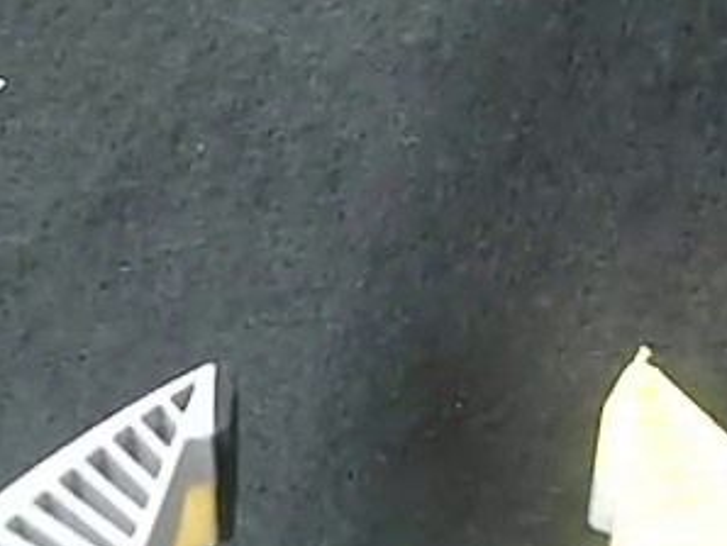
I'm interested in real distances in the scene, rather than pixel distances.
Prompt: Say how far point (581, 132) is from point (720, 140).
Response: 1.8cm

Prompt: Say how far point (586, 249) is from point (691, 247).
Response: 1.4cm

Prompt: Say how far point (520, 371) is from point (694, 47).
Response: 5.2cm

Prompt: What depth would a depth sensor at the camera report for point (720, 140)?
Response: 15.3cm

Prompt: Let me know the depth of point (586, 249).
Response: 15.3cm

